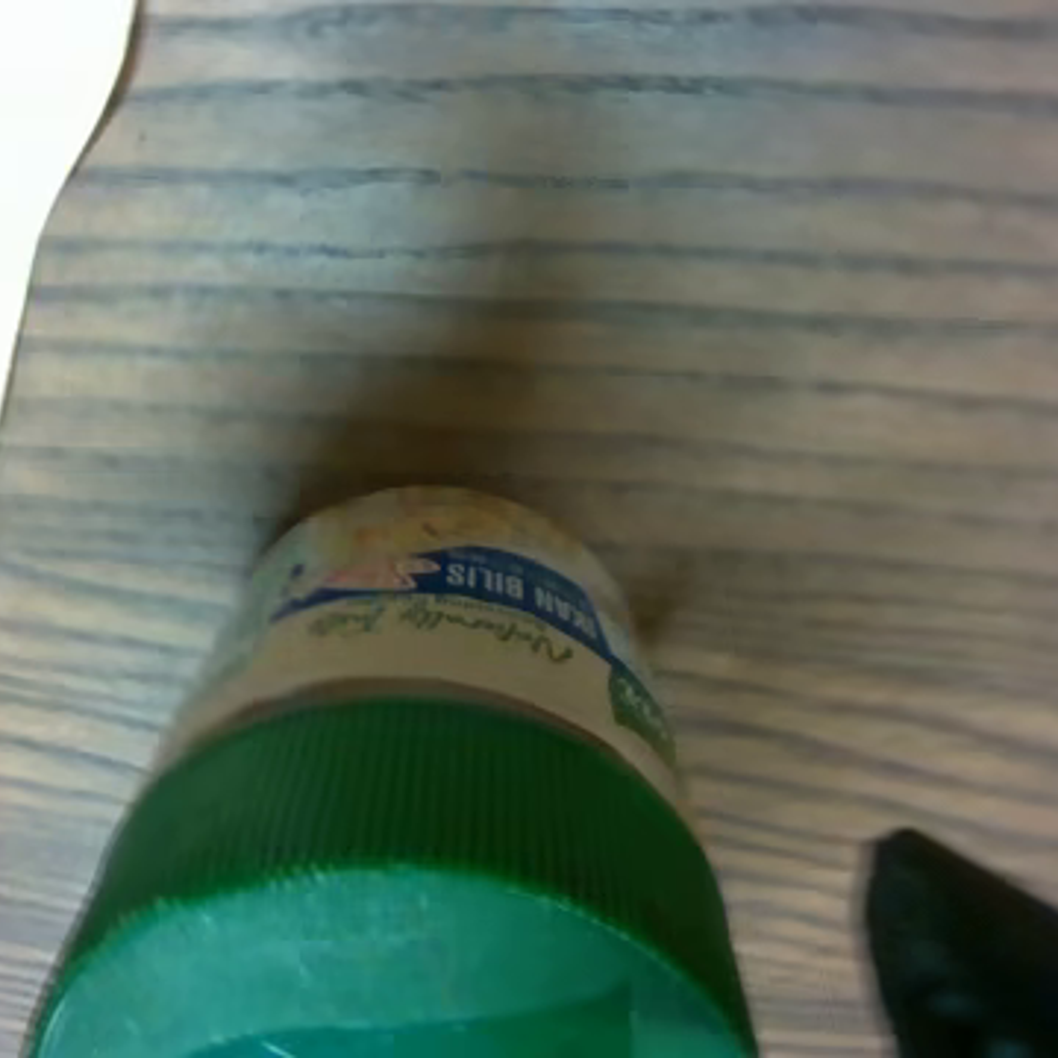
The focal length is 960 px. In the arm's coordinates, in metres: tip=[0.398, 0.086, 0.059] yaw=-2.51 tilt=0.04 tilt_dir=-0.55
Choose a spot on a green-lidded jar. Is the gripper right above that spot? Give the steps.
Green-lidded jar: at (412, 880)
Where the gripper would land: (430, 875)
Gap right in the image ~ -0.001 m
Gap up in the image ~ 0.012 m
Image right, in the arm's axes = (cos(yaw), sin(yaw)) = (cos(-2.51), sin(-2.51)) = (-0.807, -0.590)
Image up, in the arm's axes = (-sin(yaw), cos(yaw)) = (0.590, -0.807)
Move = gap right * image right + gap up * image up = -0.001 * (-0.807, -0.590) + 0.012 * (0.590, -0.807) = (0.008, -0.009) m
Target = tip + move = (0.398, 0.086) + (0.008, -0.009) = (0.406, 0.077) m
Distance to move = sqrt(0.008**2 + (-0.009)**2) = 0.012 m
Lined up (within 0.02 m)? 0.012 < 0.02, so yes
